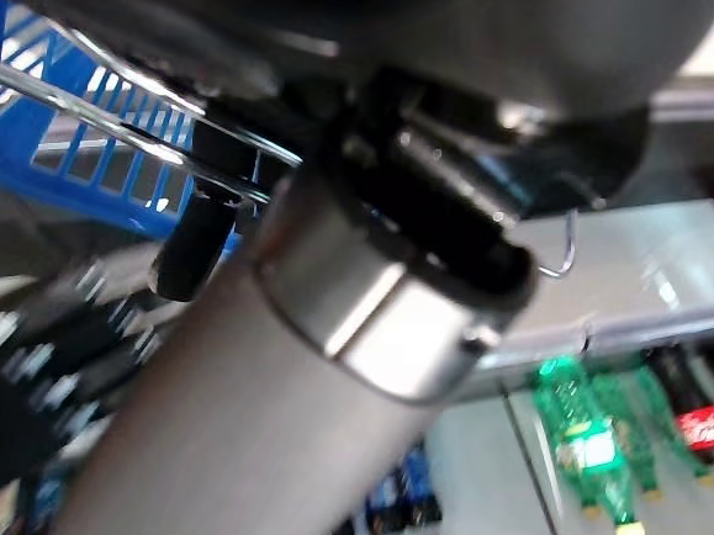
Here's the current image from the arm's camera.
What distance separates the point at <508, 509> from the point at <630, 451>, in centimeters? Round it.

25 cm

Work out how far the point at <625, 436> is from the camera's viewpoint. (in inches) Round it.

26 in

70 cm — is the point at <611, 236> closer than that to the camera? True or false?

False

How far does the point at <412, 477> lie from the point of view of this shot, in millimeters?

606 mm

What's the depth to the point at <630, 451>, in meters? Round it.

0.64 m

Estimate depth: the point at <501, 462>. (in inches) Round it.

26 in

